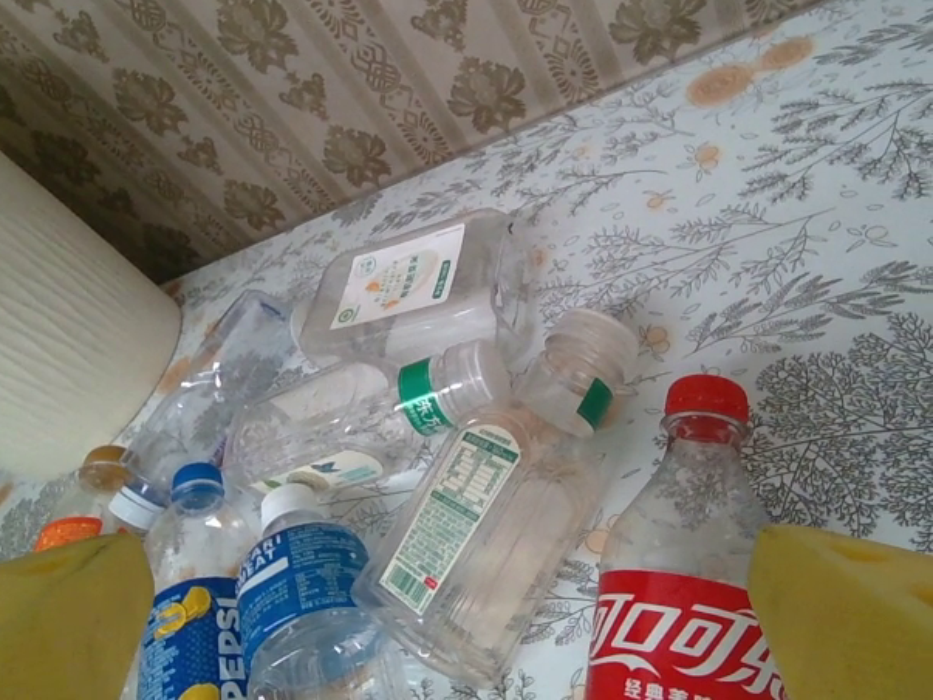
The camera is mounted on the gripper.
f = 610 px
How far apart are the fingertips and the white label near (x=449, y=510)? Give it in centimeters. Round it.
15
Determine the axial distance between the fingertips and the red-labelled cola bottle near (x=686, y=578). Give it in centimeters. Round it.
6
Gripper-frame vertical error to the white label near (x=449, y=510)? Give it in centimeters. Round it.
down: 9
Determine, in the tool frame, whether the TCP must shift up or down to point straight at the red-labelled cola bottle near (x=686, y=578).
down
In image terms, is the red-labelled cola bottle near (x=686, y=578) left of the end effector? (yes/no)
no
